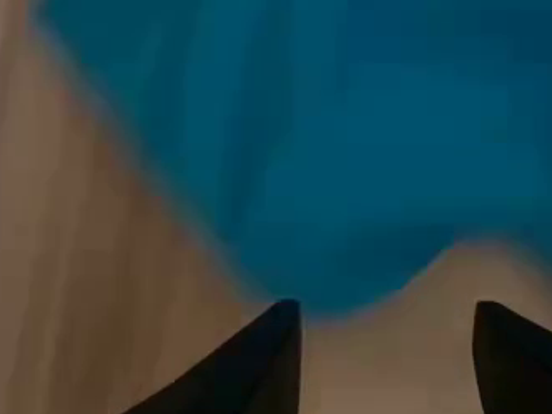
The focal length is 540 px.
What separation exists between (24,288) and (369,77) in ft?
0.337

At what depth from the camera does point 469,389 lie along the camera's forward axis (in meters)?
0.140

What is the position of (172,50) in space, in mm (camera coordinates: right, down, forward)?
(-25, -39, 142)

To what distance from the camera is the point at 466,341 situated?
0.140 meters

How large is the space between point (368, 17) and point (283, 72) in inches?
1.05

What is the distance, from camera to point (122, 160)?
0.144m

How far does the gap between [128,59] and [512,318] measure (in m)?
0.110

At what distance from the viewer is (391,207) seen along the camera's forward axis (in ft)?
0.459

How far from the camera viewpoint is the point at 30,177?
0.144m

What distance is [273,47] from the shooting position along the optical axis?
0.467 ft

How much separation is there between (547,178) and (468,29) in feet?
0.151

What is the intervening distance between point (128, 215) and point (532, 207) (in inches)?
4.20

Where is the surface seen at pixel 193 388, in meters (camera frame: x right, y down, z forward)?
(-0.010, 0.023, 0.069)

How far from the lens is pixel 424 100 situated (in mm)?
141

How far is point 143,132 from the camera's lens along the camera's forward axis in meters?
0.142

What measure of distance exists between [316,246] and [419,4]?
0.070m

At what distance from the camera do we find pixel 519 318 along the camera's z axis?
0.090m

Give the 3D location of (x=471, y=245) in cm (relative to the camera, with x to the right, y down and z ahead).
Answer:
(5.3, 1.0, 14.1)
